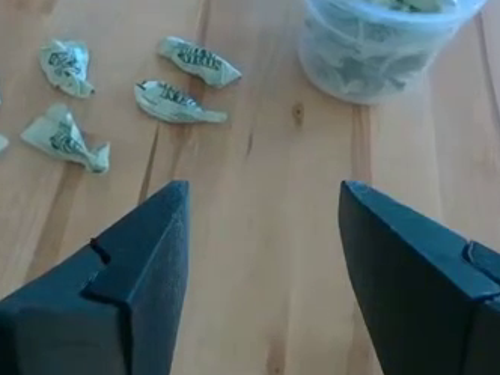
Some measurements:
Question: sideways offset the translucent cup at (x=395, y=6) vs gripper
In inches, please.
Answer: 3.0 inches to the right

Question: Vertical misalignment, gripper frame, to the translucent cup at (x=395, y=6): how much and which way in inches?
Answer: 0.9 inches up

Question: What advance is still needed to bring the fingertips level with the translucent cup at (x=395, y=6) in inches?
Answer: 6.5 inches

